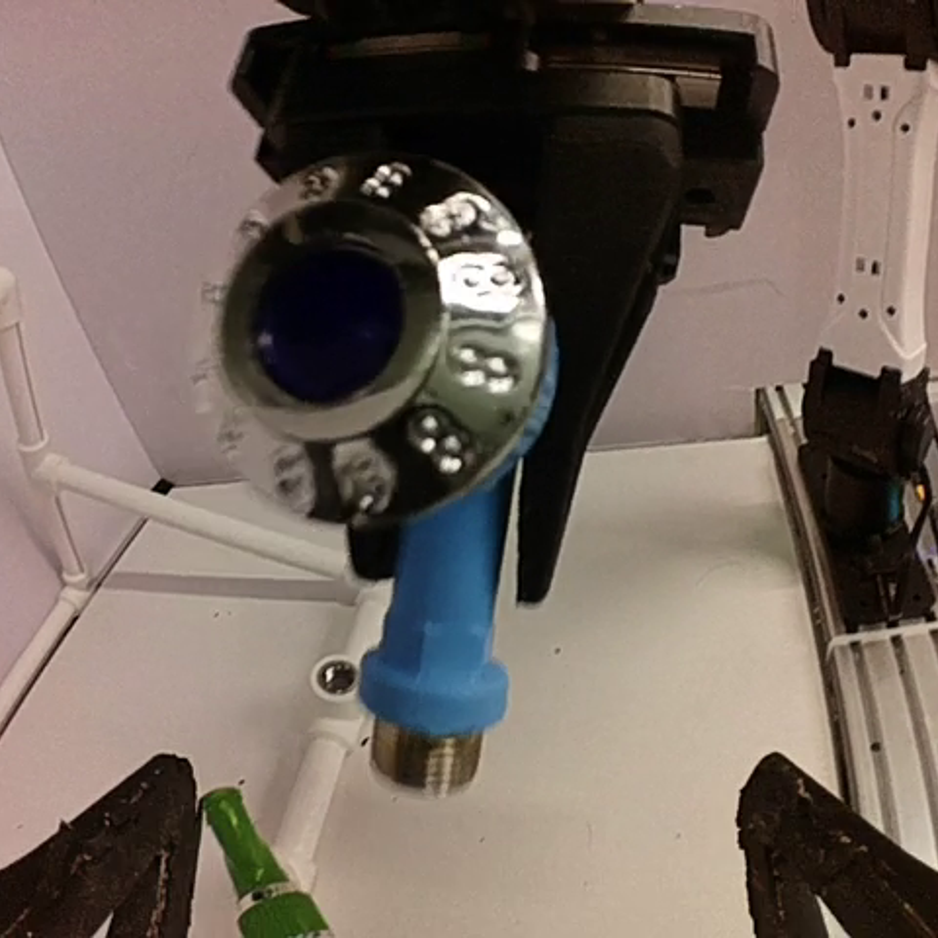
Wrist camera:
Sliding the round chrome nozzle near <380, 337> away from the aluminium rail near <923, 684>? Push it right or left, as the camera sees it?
Left.

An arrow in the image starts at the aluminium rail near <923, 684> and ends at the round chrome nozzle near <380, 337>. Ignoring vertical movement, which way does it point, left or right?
Left.

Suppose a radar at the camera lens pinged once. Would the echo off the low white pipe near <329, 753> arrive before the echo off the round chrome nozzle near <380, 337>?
No.

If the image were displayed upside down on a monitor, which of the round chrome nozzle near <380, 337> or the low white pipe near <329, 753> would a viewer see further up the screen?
The low white pipe.

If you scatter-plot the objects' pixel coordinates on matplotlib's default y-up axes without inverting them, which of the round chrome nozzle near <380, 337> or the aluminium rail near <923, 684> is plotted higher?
The aluminium rail.

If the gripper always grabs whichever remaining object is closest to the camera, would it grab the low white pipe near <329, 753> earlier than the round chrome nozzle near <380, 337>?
No.

